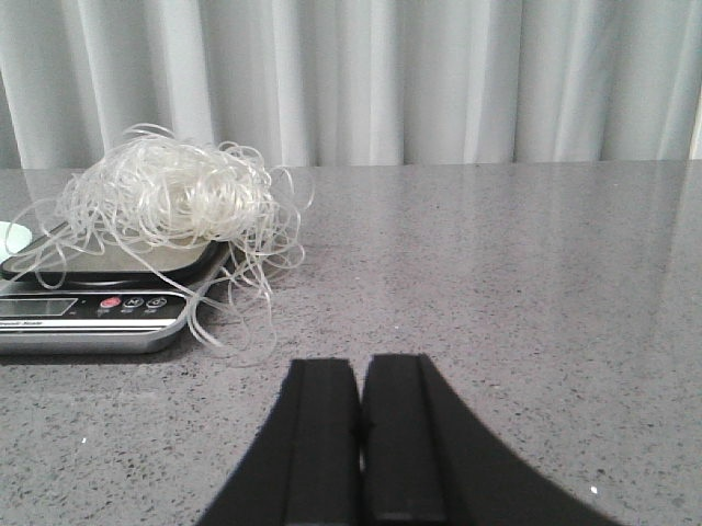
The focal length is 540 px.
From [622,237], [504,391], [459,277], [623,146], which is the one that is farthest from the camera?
[623,146]

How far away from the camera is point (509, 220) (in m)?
0.542

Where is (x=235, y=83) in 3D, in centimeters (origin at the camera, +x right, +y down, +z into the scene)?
(-16.4, -24.2, 79.0)

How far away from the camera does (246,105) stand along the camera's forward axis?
800mm

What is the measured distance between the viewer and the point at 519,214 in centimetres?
55.9

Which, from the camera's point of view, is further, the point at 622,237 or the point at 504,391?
the point at 622,237

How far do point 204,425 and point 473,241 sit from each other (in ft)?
0.997

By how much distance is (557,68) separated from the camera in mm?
741

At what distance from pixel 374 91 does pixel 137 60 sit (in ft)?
1.131

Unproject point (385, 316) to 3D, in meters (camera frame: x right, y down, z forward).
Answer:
(0.026, 0.045, 0.365)

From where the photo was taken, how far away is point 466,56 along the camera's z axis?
2.452ft

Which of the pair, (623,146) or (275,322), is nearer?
(275,322)

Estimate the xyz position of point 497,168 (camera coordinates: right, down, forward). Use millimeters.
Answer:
(208, -114, 754)

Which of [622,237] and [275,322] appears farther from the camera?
[622,237]

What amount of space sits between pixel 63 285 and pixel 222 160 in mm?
152

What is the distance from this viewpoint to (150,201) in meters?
0.404

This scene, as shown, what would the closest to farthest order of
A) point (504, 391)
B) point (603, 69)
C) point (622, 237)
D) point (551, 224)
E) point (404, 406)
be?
point (404, 406), point (504, 391), point (622, 237), point (551, 224), point (603, 69)

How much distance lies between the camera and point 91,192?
42.5 cm

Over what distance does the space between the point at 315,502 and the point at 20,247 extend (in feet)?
1.624

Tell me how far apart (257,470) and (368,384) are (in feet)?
0.097

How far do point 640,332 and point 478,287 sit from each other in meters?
0.108

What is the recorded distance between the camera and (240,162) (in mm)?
450

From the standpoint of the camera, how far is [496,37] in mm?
715
